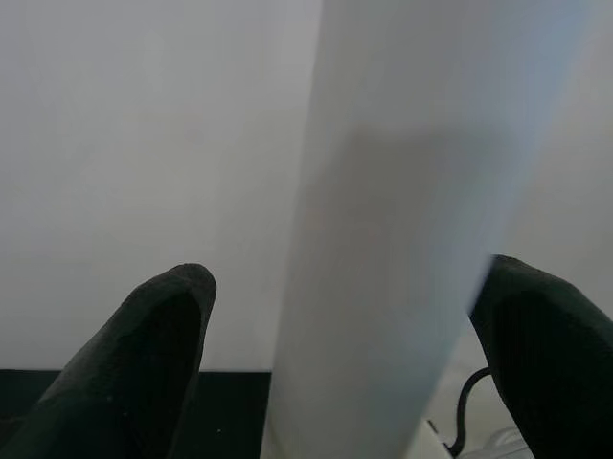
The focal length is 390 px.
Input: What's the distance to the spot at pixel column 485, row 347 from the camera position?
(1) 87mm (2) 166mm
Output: 1
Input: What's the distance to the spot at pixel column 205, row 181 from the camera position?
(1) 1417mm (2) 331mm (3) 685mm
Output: 2
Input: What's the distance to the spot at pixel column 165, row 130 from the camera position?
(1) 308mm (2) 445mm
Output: 1
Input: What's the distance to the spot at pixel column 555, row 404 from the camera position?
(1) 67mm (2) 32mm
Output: 1
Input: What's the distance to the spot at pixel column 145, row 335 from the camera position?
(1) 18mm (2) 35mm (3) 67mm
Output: 3
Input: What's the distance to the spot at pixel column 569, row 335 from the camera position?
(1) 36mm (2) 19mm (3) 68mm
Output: 3
